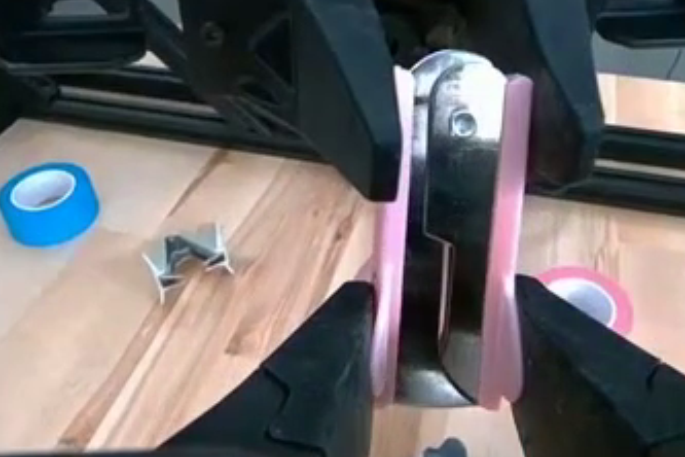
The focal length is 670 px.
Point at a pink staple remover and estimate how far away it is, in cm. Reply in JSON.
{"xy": [445, 359], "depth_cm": 10.4}
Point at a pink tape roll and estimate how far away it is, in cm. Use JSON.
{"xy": [597, 295], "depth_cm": 40.7}
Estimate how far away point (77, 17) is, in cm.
15.7
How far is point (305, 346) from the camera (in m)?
0.080
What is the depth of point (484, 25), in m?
0.130
